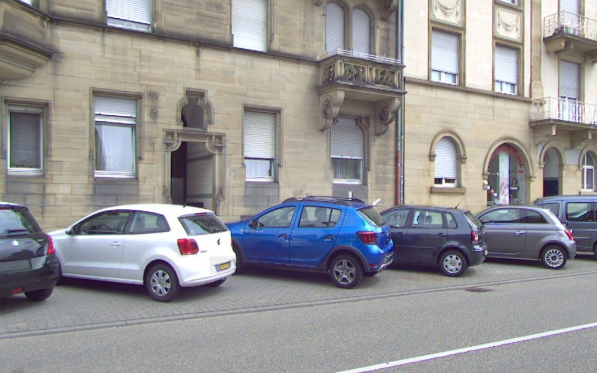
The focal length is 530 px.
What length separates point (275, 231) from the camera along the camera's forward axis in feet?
34.2

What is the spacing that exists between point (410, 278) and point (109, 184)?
786 cm

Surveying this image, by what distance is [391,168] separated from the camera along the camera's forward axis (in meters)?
18.4

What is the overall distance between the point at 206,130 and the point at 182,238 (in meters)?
6.95

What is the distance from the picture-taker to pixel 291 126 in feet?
53.7

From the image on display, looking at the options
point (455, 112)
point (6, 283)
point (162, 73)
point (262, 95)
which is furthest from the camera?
point (455, 112)

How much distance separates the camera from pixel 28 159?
1312 centimetres

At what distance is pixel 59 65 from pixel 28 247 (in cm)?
686

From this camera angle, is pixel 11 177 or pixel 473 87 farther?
pixel 473 87

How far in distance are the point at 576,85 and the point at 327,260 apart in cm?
1982

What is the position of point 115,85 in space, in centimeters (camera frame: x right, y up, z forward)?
(-470, 251, 1361)

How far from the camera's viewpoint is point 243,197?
15468 mm

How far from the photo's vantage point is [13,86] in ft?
40.6

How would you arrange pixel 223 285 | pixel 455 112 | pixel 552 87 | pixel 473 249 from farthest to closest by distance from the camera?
pixel 552 87, pixel 455 112, pixel 473 249, pixel 223 285

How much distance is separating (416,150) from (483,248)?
7372 millimetres

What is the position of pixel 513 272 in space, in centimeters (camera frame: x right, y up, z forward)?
(482, -185, 1188)

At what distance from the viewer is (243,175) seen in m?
15.8

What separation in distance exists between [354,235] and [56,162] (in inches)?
304

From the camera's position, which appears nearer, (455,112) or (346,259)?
(346,259)

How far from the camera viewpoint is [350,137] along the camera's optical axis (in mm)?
17775

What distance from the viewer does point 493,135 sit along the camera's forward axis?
21.2 meters

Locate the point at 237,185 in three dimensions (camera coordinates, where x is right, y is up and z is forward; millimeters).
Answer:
(-1774, 29, 15360)

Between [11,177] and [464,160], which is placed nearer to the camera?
[11,177]
